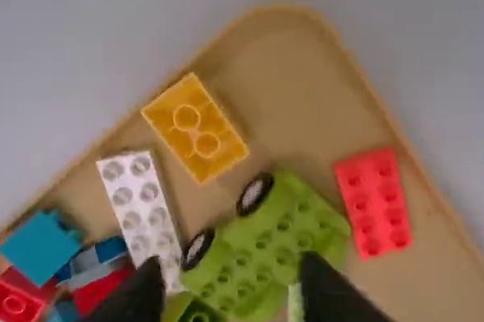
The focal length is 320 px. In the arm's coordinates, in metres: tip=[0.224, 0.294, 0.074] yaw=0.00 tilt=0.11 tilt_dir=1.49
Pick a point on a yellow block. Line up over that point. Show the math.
Yellow block: at (196, 129)
Where the gripper would land: (231, 173)
Gap right in the image ≈ -0.018 m
Gap up in the image ≈ 0.023 m
Image right, in the arm's axes = (cos(yaw), sin(yaw)) = (cos(0.00), sin(0.00)) = (1.000, 0.000)
Image up, in the arm's axes = (-sin(yaw), cos(yaw)) = (0.000, 1.000)
Move = gap right × image right + gap up × image up = -0.018 × (1.000, 0.000) + 0.023 × (0.000, 1.000) = (-0.018, 0.023) m
New position = tip + move = (0.224, 0.294) + (-0.018, 0.023) = (0.206, 0.317) m
Length of the move = √((-0.018)² + 0.023²) = 0.029 m
Lined up already (within 0.02 m)? 0.029 ≥ 0.02, so no
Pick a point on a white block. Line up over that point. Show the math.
White block: at (140, 211)
Where the gripper would land: (231, 173)
Gap right in the image ≈ -0.056 m
Gap up in the image ≈ -0.031 m
Image right, in the arm's axes = (cos(yaw), sin(yaw)) = (cos(0.00), sin(0.00)) = (1.000, 0.000)
Image up, in the arm's axes = (-sin(yaw), cos(yaw)) = (0.000, 1.000)
Move = gap right × image right + gap up × image up = -0.056 × (1.000, 0.000) + (-0.031) × (0.000, 1.000) = (-0.056, -0.031) m
New position = tip + move = (0.224, 0.294) + (-0.056, -0.031) = (0.168, 0.263) m
Length of the move = √((-0.056)² + (-0.031)²) = 0.064 m
Lined up already (within 0.02 m)? 0.064 ≥ 0.02, so no
